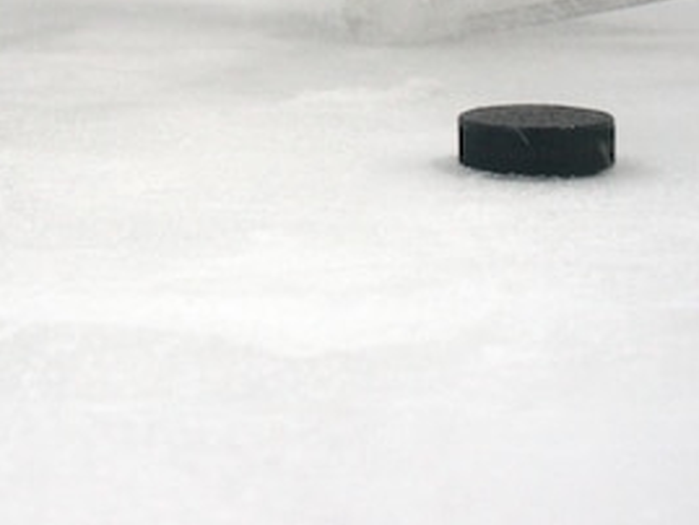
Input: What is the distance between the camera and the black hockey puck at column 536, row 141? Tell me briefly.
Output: Around 1.56 m.
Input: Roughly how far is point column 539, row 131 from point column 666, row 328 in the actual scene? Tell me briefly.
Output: About 0.24 m.
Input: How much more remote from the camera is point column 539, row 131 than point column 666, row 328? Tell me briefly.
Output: That's about 0.22 m.
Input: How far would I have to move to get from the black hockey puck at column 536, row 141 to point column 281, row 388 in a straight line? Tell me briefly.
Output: Straight line: 0.32 m.
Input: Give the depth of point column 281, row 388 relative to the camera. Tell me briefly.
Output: Its depth is about 1.28 m.
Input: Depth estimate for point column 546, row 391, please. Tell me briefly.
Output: I'd say 1.28 m.
